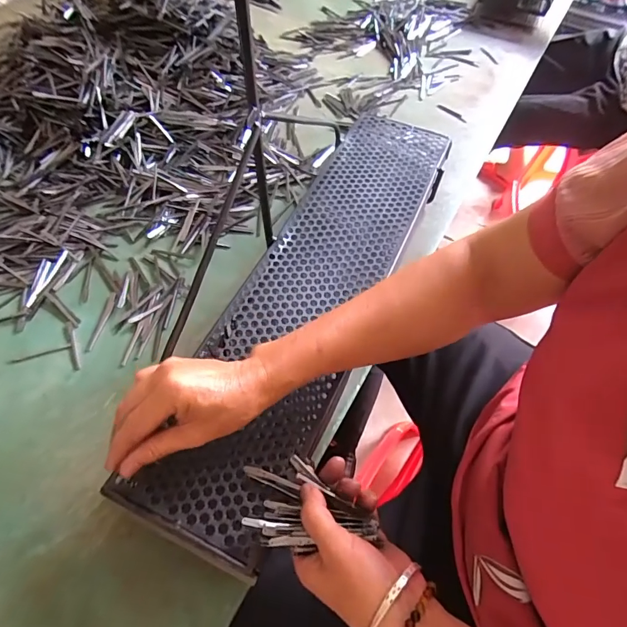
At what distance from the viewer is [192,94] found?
2.231 ft

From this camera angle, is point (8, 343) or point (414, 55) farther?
point (414, 55)

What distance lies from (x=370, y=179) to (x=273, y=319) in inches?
10.24

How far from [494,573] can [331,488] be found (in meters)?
0.151

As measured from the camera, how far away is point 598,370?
247mm

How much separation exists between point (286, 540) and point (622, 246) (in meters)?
0.294

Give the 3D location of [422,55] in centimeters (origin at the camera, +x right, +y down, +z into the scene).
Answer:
(23.2, -54.9, 87.4)

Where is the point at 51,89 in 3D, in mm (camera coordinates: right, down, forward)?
(-415, -355, 650)

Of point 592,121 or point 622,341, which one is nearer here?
point 622,341

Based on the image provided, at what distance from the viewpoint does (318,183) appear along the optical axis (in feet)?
1.803

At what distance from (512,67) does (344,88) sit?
0.375 metres

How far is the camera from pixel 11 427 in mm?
431

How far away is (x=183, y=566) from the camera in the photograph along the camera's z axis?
0.360m

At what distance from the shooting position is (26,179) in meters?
0.620

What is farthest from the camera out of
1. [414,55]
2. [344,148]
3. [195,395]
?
[414,55]

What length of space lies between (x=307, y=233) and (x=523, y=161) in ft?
4.608

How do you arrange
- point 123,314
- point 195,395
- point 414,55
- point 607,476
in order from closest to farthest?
1. point 607,476
2. point 195,395
3. point 123,314
4. point 414,55

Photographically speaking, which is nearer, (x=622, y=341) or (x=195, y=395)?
(x=622, y=341)

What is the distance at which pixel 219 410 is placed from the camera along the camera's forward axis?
1.005ft

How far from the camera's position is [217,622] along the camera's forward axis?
0.344 meters

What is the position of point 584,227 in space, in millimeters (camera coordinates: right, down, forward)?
(170, -54, 258)

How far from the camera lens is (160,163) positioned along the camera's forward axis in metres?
0.641

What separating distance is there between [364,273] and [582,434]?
0.912ft
